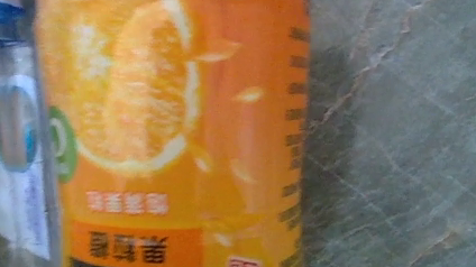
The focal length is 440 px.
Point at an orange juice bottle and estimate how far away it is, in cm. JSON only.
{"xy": [173, 22], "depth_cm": 7.2}
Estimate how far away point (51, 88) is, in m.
0.085
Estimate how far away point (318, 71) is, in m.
0.125
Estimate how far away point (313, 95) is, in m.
0.126
